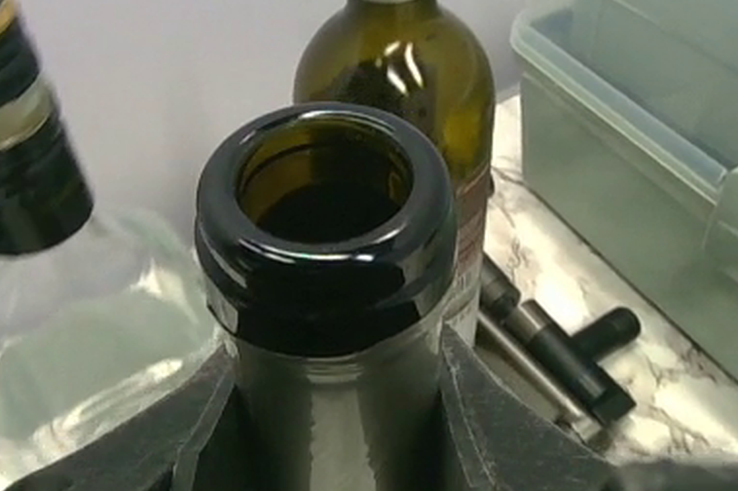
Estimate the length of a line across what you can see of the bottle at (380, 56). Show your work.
Actual span ≈ 6.4 cm
Edge pixels: (302, 56), (485, 56)
Span in the image = 485 − 302 = 183 px
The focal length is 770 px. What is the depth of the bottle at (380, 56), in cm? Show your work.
Distance from the camera = focal length × actual span / span in the image = 770 × 6.4 / 183 = 26.9 cm
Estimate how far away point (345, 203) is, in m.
0.10
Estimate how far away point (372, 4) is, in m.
0.24
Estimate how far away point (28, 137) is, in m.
0.15
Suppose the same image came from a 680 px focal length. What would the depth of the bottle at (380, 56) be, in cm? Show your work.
Distance from the camera = focal length × actual span / span in the image = 680 × 6.4 / 183 = 23.8 cm
